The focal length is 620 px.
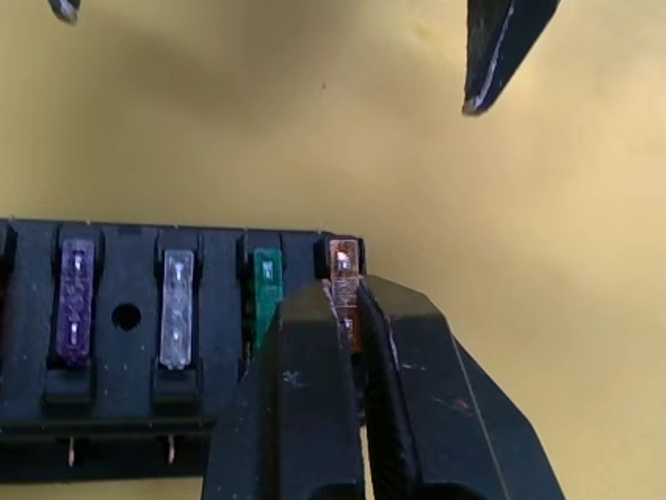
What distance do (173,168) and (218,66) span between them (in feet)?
0.105

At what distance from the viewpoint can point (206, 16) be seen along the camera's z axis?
0.161 m

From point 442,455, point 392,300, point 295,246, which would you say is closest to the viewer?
point 442,455

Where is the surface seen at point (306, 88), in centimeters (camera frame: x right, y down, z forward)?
(-0.7, -4.3, 16.4)

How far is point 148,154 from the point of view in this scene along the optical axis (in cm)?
14.4

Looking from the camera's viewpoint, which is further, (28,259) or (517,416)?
(28,259)

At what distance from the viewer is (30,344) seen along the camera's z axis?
4.03 inches

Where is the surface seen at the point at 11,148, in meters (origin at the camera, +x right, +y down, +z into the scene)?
(-0.073, -0.023, 0.135)

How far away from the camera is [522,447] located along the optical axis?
0.066 meters

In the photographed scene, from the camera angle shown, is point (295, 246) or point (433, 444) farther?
point (295, 246)

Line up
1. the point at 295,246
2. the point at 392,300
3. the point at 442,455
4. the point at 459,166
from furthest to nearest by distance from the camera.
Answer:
the point at 459,166
the point at 295,246
the point at 392,300
the point at 442,455

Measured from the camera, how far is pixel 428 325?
78 millimetres

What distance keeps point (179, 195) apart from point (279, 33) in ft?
0.185

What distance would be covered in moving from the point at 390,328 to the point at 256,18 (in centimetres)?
11.9

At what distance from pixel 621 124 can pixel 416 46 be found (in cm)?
6.9

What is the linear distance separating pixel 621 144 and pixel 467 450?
0.514 ft

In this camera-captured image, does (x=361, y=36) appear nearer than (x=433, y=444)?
No

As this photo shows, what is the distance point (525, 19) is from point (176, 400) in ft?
0.296

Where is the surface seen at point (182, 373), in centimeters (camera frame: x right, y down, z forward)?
(-2.6, 2.1, 10.6)

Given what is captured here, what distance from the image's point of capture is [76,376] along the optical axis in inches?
3.95

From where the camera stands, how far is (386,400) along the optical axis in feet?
0.230

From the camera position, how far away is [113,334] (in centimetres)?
10.7

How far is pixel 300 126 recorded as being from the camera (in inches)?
6.28
